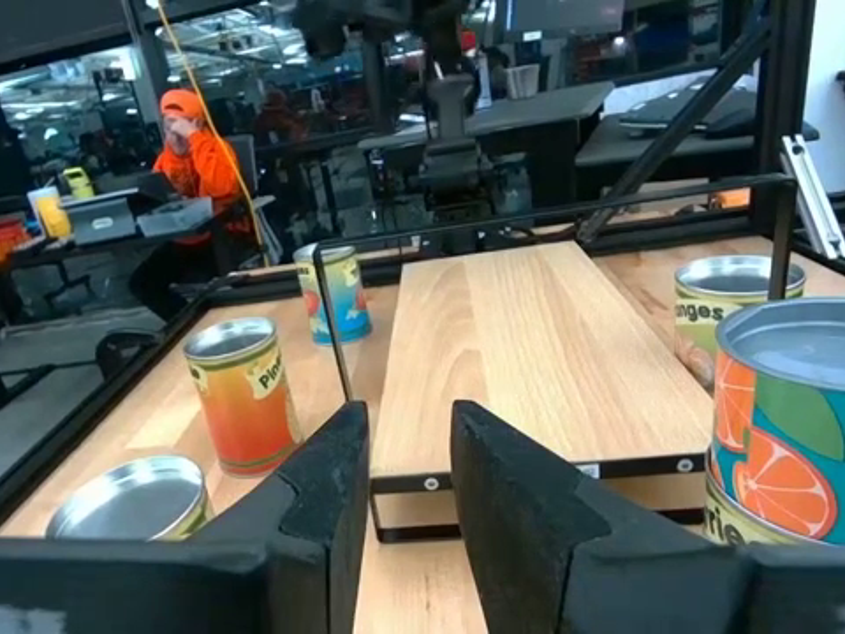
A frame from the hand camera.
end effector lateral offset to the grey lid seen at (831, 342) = Right by 5.6 in.
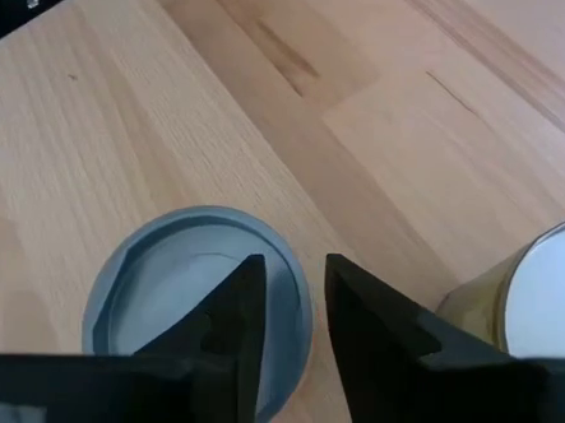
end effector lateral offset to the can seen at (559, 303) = Right by 2.6 in.
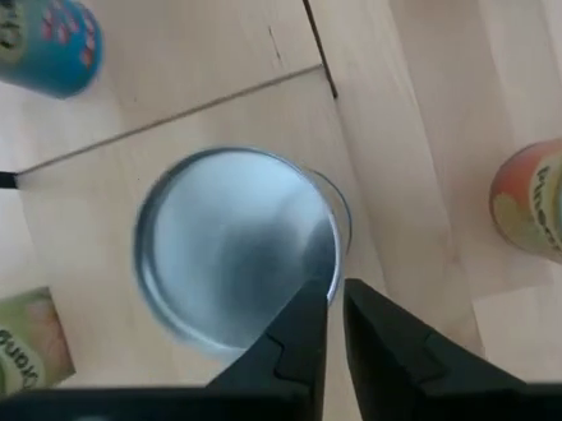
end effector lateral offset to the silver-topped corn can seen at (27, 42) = Left by 6.2 in.
